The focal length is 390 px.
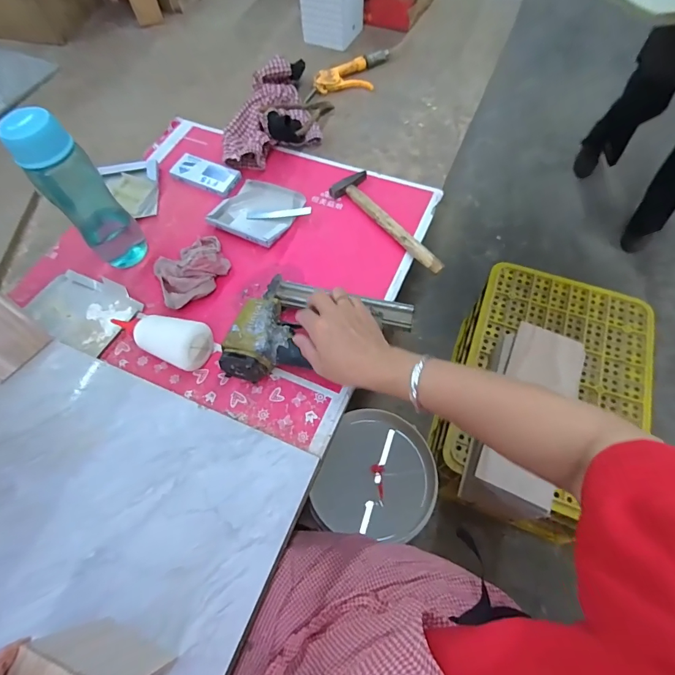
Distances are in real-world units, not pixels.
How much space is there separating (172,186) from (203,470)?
0.522 metres

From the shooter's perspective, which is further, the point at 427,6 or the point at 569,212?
the point at 569,212

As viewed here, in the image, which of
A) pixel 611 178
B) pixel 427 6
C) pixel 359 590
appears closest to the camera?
pixel 359 590

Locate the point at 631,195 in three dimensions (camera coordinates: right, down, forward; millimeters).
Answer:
(1124, -542, 1505)

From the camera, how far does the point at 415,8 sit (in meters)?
0.940

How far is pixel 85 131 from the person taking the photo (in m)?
0.784

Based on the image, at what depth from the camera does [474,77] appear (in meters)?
0.851

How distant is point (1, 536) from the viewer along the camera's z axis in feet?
1.495

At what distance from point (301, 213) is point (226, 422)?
14.67 inches

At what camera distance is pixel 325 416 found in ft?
1.674

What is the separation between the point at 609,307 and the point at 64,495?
1.202 m

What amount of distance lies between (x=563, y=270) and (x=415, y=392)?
139.2 cm

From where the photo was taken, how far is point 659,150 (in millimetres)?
1323

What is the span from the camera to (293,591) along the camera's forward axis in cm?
48.4

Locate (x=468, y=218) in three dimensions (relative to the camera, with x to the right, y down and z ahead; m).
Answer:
(0.546, -0.495, 1.647)

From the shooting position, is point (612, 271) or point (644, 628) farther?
point (612, 271)

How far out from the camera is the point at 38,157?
0.480 m

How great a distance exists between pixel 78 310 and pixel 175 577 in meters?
0.420

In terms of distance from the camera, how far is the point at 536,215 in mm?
1594

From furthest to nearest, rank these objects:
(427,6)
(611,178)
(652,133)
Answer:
(611,178), (652,133), (427,6)

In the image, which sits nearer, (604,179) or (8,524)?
(8,524)

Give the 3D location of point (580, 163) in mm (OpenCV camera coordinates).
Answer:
(1013, -727, 1644)

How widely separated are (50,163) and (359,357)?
0.454 metres
